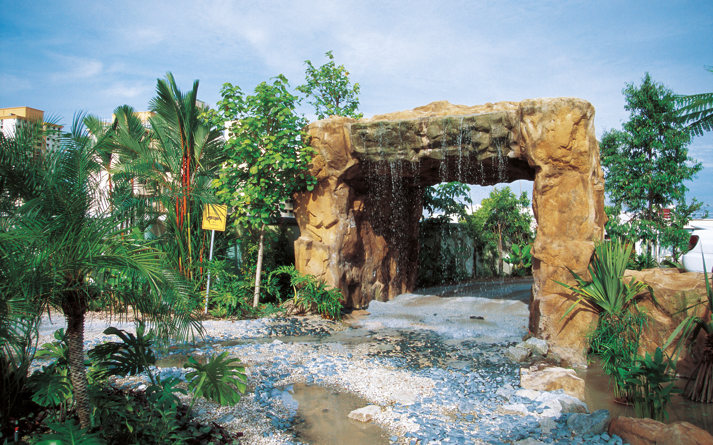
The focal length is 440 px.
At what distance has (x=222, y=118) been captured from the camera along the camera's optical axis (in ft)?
24.7

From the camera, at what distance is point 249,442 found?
317 cm

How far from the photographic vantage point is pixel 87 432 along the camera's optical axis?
254 centimetres

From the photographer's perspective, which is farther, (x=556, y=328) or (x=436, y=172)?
(x=436, y=172)

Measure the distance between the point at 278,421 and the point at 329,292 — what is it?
163 inches

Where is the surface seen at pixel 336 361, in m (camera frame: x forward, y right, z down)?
(5.28, -0.24, 1.65)

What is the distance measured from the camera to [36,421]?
9.21ft

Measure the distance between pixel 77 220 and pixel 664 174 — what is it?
1017cm

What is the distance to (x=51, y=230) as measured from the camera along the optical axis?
2455mm

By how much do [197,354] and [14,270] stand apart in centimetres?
356

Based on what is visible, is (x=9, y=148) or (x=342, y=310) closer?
(x=9, y=148)

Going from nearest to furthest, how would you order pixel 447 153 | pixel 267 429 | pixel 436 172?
pixel 267 429
pixel 447 153
pixel 436 172

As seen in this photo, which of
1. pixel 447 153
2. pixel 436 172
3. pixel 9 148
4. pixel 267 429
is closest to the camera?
pixel 9 148

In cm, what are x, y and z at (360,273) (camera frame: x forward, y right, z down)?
(904, 8, 103)

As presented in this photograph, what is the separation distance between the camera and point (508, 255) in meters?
14.8

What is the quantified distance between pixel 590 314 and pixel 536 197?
172cm

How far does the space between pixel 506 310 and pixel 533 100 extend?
4.20 m

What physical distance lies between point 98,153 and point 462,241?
11972mm

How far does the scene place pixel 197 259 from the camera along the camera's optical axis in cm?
790

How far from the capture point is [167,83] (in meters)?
7.77

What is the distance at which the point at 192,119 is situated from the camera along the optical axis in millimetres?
7883

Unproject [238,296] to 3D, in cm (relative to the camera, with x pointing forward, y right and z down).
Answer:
(765, -204, 127)
